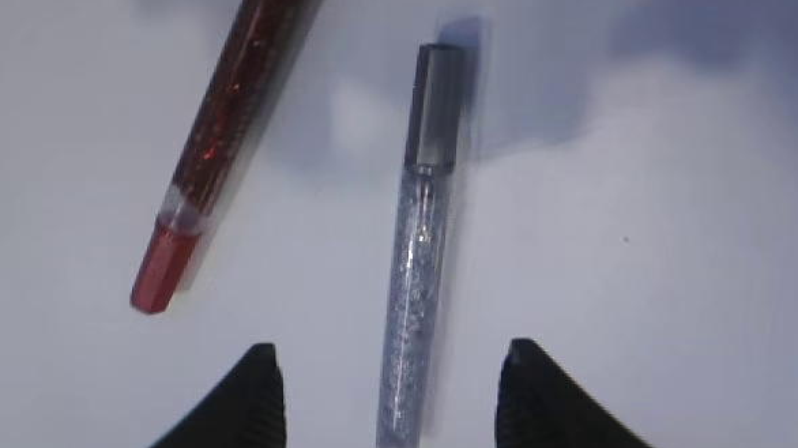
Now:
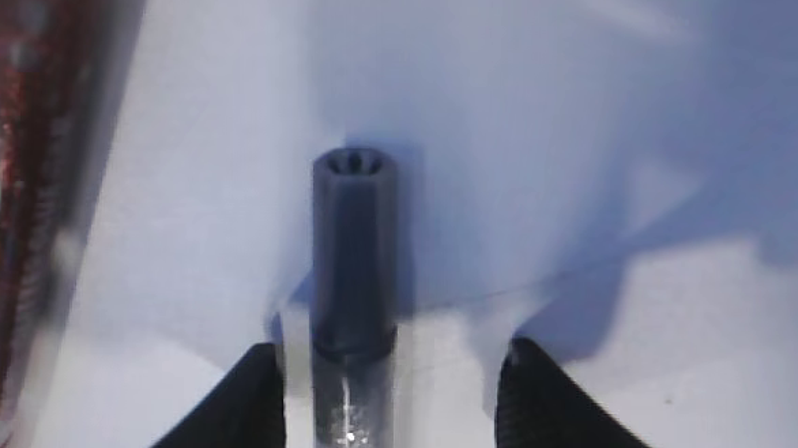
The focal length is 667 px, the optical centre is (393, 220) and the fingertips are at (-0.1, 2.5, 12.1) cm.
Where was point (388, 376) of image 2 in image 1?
[448, 190]
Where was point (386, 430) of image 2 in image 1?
[441, 230]
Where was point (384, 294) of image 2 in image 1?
[451, 133]
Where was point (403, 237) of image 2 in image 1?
[467, 105]
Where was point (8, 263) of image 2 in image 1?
[241, 93]
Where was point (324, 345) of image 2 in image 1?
[410, 161]
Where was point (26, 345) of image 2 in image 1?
[233, 159]
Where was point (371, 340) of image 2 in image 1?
[439, 163]
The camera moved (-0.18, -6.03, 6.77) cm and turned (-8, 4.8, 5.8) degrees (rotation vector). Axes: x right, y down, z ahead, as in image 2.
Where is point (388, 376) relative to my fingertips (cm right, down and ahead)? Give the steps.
In image 1: (448, 190)
Lens distortion: small
With the camera's turn undone = (448, 190) rotated by (8, -4.8, -5.8) degrees = (384, 93)
Disparity in y = 93 − 376 = -283 px
Pixels from centre = 93 − 220 = -127 px
Depth = (focal length × move down − pixels from centre × move ahead) ÷ disparity = (667 × (-6.03) − (-127) × 6.77) ÷ (-283) = (-4022.01 − (-859.79)) ÷ (-283) = -3162.22 ÷ (-283) = 11.2 cm
Right of the camera = (x − centre x) × depth ÷ focal length = (388 − 393) × 11.2 ÷ 667 = -0.1 cm
Down from the camera = (y − centre y) × depth ÷ focal length = (376 − 220) × 11.2 ÷ 667 = 2.6 cm
Offset = (right, down, depth) − fingertips = (-0.1, 2.6, 11.2) − (-0.1, 2.5, 12.1) = (0.0, 0.1, -0.9) cm
If I closed now, would that point be between the fingertips? yes
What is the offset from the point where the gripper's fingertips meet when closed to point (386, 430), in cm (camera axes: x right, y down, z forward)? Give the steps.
In image 1: (441, 230)
Lens distortion: small
With the camera's turn undone = (441, 230) rotated by (8, -4.8, -5.8) degrees = (381, 135)
Disparity in y = 135 − 430 = -295 px
Pixels from centre = 135 − 220 = -85 px
Depth = (focal length × move down − pixels from centre × move ahead) ÷ disparity = (667 × (-6.03) − (-85) × 6.77) ÷ (-295) = (-4022.01 − (-575.45)) ÷ (-295) = -3446.56 ÷ (-295) = 11.7 cm
Right of the camera = (x − centre x) × depth ÷ focal length = (386 − 393) × 11.7 ÷ 667 = -0.1 cm
Down from the camera = (y − centre y) × depth ÷ focal length = (430 − 220) × 11.7 ÷ 667 = 3.7 cm
Offset = (right, down, depth) − fingertips = (-0.1, 3.7, 11.7) − (-0.1, 2.5, 12.1) = (0.0, 1.2, -0.4) cm
If I closed now, would that point be between the fingertips? yes
